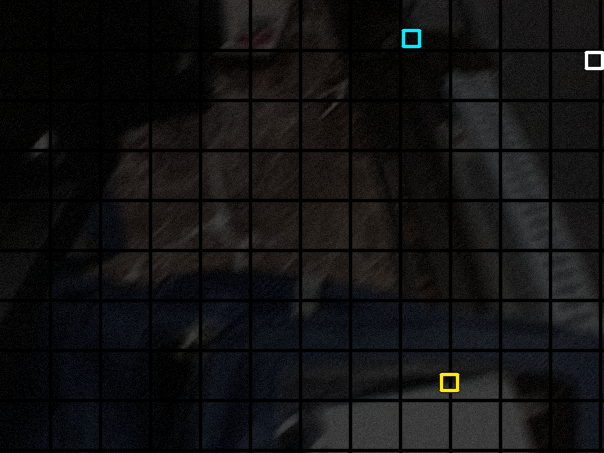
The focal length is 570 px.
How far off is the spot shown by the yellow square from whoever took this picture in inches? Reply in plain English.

Measured from the camera, the spot shown by the yellow square is 5.1 in away.

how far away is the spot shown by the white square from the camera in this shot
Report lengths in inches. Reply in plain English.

The depth at the spot shown by the white square is 20.1 in.

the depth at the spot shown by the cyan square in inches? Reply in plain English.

From the look of it, the spot shown by the cyan square is 20.2 in from the camera.

